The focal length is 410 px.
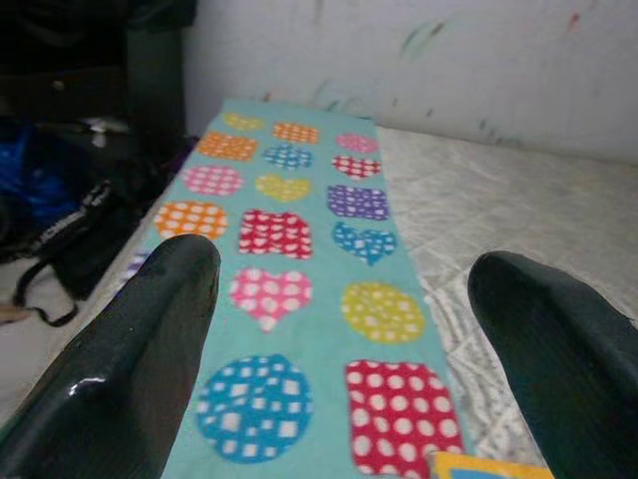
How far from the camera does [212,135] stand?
3.383ft

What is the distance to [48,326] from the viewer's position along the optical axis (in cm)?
97.8

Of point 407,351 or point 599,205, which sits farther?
point 599,205

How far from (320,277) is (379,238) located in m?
0.181

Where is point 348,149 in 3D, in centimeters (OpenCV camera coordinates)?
(6.6, -25.0, 111.7)

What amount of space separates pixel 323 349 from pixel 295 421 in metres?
0.112

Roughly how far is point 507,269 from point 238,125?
3.636ft

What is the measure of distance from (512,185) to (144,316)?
119.8 cm

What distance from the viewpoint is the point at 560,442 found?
7.0 cm

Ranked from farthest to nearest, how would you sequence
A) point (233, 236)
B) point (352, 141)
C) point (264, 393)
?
point (352, 141), point (233, 236), point (264, 393)

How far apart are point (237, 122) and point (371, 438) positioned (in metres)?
0.923

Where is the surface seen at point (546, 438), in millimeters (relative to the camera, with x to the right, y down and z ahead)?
(40, 36, 73)

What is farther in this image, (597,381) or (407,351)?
(407,351)

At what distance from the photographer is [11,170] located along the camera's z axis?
3.600 ft

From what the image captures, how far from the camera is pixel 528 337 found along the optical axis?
0.079 metres

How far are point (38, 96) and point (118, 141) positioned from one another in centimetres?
18.8

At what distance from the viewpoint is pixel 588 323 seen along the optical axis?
0.067 metres

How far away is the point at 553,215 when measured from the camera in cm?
100.1

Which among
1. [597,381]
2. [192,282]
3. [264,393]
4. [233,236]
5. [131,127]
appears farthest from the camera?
[131,127]

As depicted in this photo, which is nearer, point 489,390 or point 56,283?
point 489,390

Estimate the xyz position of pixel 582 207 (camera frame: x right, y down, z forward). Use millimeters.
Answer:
(683, -87, 1072)

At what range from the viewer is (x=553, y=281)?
7.9 cm

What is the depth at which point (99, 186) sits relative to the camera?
1.097m
